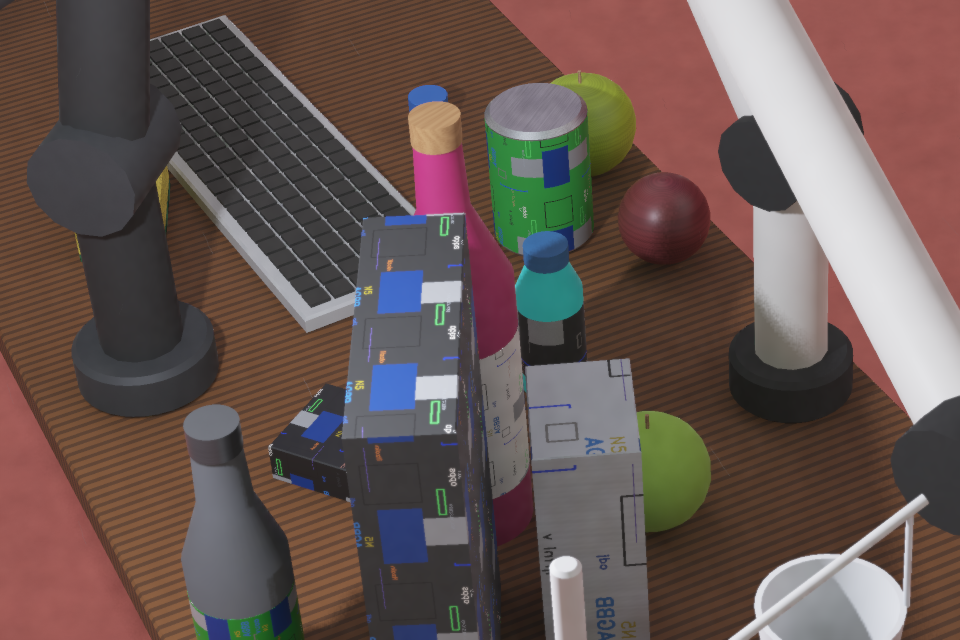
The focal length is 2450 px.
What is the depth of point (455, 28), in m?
2.069
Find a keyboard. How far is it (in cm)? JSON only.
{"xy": [270, 169], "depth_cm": 188.5}
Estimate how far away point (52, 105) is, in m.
2.019
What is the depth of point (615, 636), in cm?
143.3
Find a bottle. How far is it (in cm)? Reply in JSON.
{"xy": [234, 541], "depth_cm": 132.5}
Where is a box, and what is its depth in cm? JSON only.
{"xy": [420, 436], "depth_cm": 119.8}
